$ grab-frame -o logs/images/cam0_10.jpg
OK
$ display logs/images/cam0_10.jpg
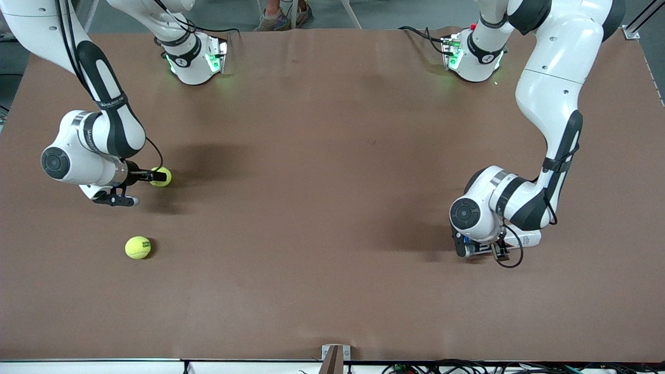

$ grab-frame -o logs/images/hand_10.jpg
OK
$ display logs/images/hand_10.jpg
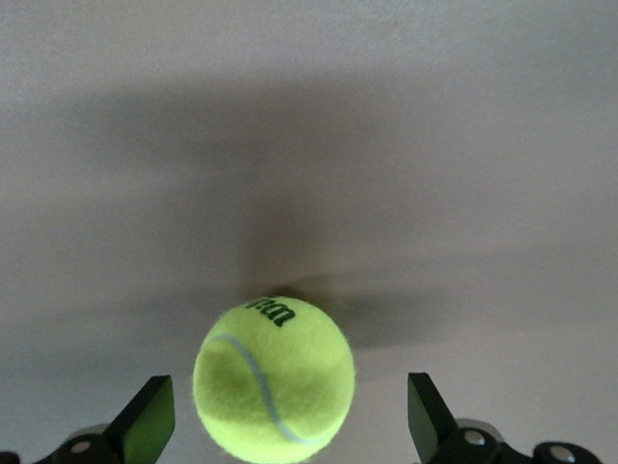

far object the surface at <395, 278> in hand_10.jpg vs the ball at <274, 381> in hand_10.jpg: The surface at <395, 278> in hand_10.jpg
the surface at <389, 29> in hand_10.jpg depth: 14.0 cm
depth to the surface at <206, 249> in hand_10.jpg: 17.5 cm
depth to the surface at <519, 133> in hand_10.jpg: 15.1 cm
